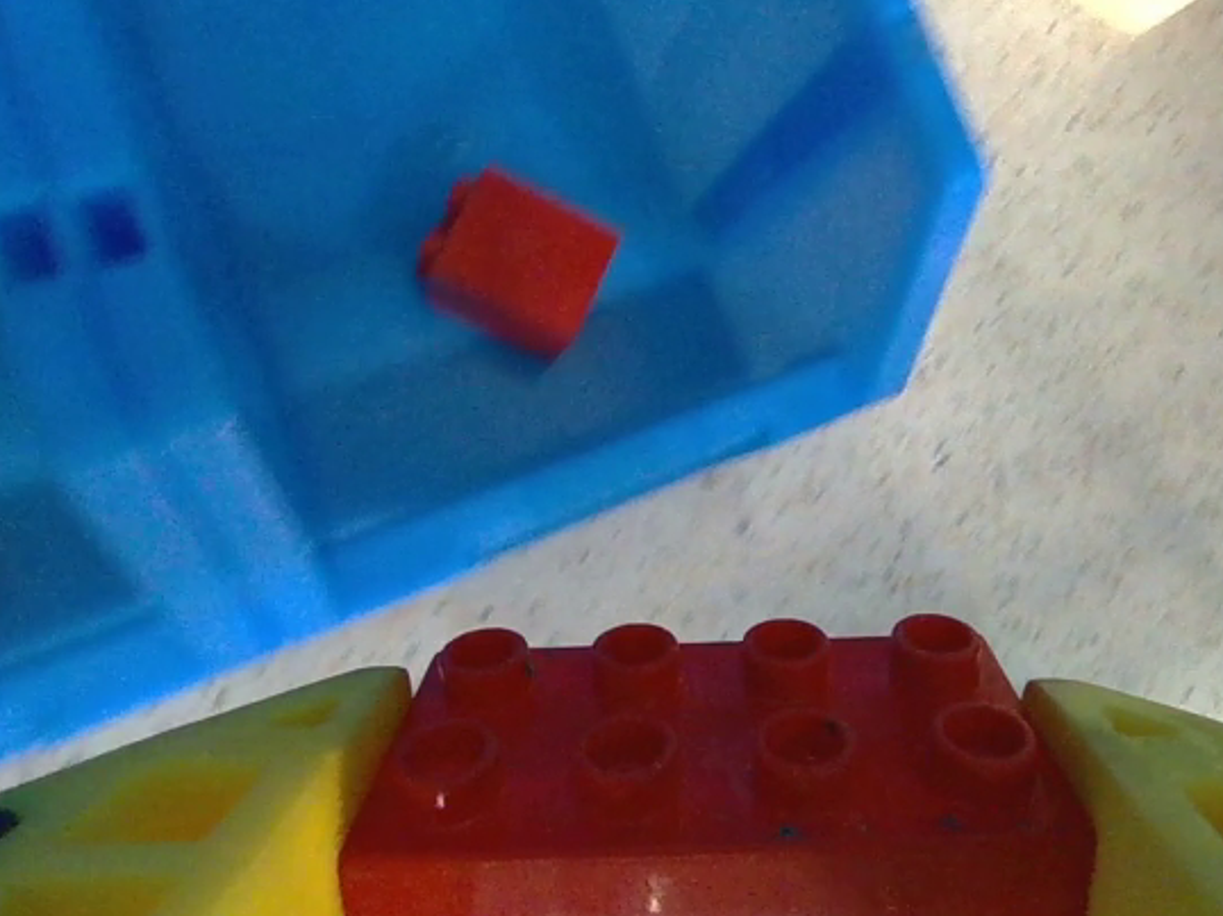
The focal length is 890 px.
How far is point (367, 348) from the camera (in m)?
0.234
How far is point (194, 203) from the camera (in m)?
0.217
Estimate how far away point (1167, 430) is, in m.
0.326
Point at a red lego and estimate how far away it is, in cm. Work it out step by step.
Location: (789, 785)
Opposite edges: (376, 783), (1065, 783)
Size in the image = 1065 - 376 = 689 px
Real size ≈ 6.0 cm
Depth = focal length * real size / size in the image = 890 * 6.0 / 689 = 7.8 cm
